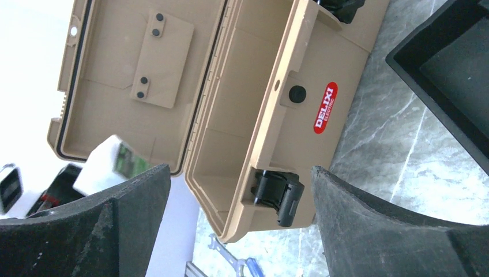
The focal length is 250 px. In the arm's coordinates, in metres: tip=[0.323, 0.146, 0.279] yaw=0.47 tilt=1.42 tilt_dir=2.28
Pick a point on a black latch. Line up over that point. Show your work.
Black latch: at (274, 180)
Spot straight below the gripper: (447, 205)
Error right in the image ≈ -0.125 m
Error up in the image ≈ 0.037 m
Image right, in the arm's axes = (cos(yaw), sin(yaw)) = (cos(0.47), sin(0.47)) = (0.892, 0.453)
Image up, in the arm's axes = (-sin(yaw), cos(yaw)) = (-0.453, 0.892)
Move = error right * image right + error up * image up = -0.125 * (0.892, 0.453) + 0.037 * (-0.453, 0.892) = (-0.128, -0.024) m
Target = tip + move = (0.323, 0.146) + (-0.128, -0.024) = (0.195, 0.122) m
Distance to move = sqrt((-0.128)^2 + (-0.024)^2) = 0.130 m
Lined up before the move (within 0.02 m)? 0.130 >= 0.02, so no
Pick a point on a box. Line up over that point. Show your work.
Box: at (218, 80)
Spot straight below the gripper: (447, 205)
Error right in the image ≈ -0.252 m
Error up in the image ≈ 0.261 m
Image right, in the arm's axes = (cos(yaw), sin(yaw)) = (cos(0.47), sin(0.47)) = (0.892, 0.453)
Image up, in the arm's axes = (-sin(yaw), cos(yaw)) = (-0.453, 0.892)
Move = error right * image right + error up * image up = -0.252 * (0.892, 0.453) + 0.261 * (-0.453, 0.892) = (-0.343, 0.119) m
Target = tip + move = (0.323, 0.146) + (-0.343, 0.119) = (-0.020, 0.265) m
Distance to move = sqrt((-0.343)^2 + 0.119^2) = 0.363 m
Lined up before the move (within 0.02 m)? 0.363 >= 0.02, so no
